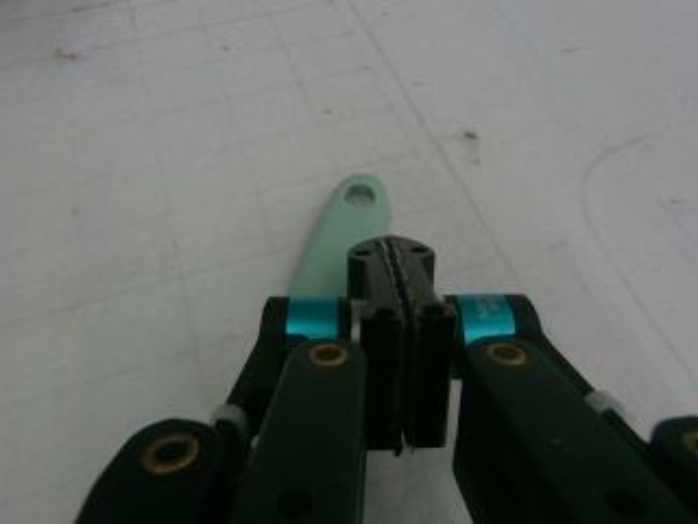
Input: Compare the depth of the spot at pixel (193,143) and the green handle at (345,225); which is closer to the camera?
Output: The green handle at (345,225).
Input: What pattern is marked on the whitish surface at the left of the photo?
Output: Faint grid lines
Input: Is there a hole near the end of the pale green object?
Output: Yes, there is a hole near its rounded end.
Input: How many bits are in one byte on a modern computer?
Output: Eight bits
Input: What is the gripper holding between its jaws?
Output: The gripper doesn't appear to be holding anything between its jaws.
Input: Next: the spot at pixel (92,453) or the spot at pixel (105,267), which is closer to the camera?
Output: The spot at pixel (92,453).
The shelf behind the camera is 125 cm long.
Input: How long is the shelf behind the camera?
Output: 125 cm
